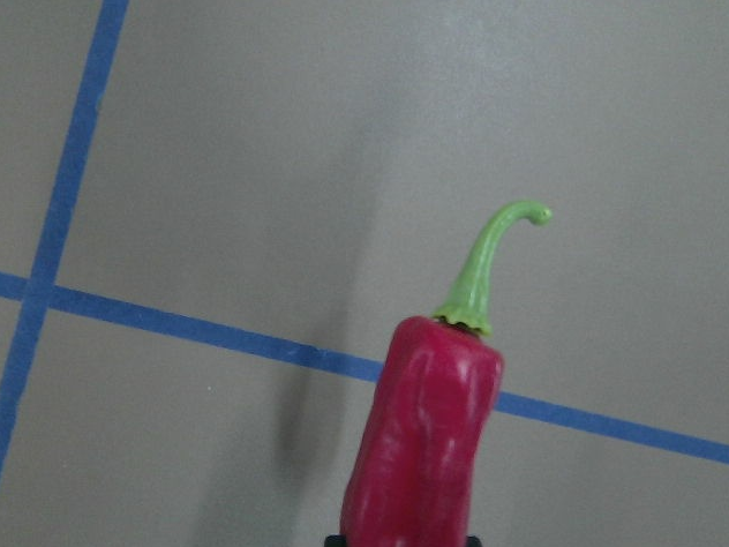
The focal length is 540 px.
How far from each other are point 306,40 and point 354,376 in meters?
0.17

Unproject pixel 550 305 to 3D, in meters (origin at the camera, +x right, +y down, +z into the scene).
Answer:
(0.103, 0.018, 0.296)

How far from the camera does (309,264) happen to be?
26.9 cm

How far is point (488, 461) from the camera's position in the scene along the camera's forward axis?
289mm

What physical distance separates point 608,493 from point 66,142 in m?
0.34

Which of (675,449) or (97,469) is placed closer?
(97,469)

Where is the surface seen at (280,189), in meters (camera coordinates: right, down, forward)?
(-0.041, -0.041, 0.266)

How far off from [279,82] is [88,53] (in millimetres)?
88

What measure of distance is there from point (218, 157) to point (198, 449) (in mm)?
141

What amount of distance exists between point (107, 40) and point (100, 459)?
196 mm

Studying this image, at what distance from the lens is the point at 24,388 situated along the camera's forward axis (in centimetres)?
24.3

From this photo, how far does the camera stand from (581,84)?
0.981ft

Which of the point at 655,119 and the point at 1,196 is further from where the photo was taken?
the point at 655,119

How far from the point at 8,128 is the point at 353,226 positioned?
0.537 ft

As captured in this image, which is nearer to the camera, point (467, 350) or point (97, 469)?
point (467, 350)

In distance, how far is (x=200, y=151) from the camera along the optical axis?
0.845ft

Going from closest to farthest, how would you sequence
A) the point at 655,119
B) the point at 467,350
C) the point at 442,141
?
the point at 467,350 < the point at 442,141 < the point at 655,119

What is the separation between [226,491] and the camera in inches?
10.27

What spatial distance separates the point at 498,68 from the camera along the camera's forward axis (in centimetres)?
28.9

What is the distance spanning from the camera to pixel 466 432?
0.13 m

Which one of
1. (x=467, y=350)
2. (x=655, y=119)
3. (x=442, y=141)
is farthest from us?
(x=655, y=119)

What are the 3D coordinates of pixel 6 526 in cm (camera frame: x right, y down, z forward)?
(-16.4, 11.6, 24.2)

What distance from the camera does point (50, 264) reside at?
0.24 meters
